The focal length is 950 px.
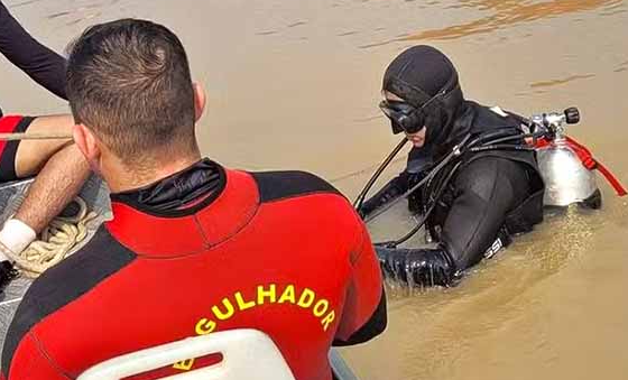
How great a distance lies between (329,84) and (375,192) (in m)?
1.76

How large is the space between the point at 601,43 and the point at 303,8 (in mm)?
2782

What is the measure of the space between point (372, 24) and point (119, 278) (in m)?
6.40

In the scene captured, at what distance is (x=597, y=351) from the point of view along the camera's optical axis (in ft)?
11.7

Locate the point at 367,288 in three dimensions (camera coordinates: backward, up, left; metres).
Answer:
(-1.90, -0.20, -0.11)

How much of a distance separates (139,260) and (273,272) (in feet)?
0.77

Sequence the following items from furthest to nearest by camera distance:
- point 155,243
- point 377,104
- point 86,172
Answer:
point 377,104
point 86,172
point 155,243

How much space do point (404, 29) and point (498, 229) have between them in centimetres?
386

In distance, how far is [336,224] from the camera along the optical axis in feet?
5.63

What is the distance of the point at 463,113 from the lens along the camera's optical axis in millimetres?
3902

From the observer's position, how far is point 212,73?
7081 mm

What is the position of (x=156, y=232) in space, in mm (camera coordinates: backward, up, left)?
(-1525, -69, 255)

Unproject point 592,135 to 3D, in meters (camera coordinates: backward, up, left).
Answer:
(-5.20, 0.29, -1.48)

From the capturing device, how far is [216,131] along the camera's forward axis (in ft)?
19.8

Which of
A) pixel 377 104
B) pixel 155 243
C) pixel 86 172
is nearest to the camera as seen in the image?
pixel 155 243

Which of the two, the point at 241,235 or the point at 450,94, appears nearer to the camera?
the point at 241,235

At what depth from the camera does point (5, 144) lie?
140 inches

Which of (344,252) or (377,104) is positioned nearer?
(344,252)

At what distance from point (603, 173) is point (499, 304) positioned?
2.37 feet

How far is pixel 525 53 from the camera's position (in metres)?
6.62

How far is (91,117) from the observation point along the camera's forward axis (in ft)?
5.21

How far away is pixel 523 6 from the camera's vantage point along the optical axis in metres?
7.63

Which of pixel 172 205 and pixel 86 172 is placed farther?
pixel 86 172
